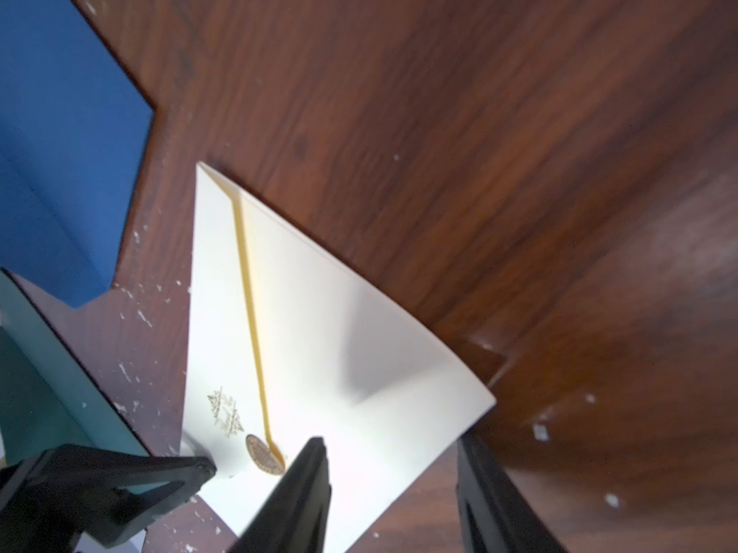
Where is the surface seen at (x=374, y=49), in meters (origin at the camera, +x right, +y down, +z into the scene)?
(0.001, -0.052, 0.076)

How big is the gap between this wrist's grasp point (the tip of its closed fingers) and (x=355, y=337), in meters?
0.033

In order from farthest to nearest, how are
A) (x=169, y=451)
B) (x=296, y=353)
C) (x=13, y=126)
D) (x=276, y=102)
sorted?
(x=169, y=451)
(x=13, y=126)
(x=296, y=353)
(x=276, y=102)

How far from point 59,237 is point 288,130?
179mm

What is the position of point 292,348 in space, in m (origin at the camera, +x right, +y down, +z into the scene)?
(-0.030, 0.026, 0.122)

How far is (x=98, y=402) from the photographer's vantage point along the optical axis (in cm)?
26.9

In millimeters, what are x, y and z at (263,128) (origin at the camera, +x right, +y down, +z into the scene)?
(-33, -44, 98)

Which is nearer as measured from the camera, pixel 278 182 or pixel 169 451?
pixel 278 182

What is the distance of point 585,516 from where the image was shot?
87 millimetres

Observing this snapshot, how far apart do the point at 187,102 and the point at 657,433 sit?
165 millimetres

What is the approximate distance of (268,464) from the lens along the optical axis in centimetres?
15.9

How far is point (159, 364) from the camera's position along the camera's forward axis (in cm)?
18.7

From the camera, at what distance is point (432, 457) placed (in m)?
0.106

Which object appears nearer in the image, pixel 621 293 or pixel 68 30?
pixel 621 293

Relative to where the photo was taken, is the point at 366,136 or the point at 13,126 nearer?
the point at 366,136

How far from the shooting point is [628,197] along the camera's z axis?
61mm

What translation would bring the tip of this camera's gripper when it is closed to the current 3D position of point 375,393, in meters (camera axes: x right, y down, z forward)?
(0.000, -0.012, 0.014)

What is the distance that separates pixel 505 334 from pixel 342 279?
1.97 inches

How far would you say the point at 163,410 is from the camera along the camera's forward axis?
206 millimetres

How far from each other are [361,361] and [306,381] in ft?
0.100

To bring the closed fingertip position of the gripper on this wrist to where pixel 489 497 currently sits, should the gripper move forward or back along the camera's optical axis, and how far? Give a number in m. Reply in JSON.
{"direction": "back", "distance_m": 0.028}

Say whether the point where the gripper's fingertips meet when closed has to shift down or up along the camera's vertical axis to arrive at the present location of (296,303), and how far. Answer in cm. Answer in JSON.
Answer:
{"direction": "up", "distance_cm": 4.1}

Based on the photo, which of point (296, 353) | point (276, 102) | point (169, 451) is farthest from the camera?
point (169, 451)

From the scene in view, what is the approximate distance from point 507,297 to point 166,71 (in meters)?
0.133

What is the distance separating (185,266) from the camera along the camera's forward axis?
0.141 meters

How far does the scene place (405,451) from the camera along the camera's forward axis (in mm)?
111

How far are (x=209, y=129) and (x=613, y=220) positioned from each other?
0.121 metres
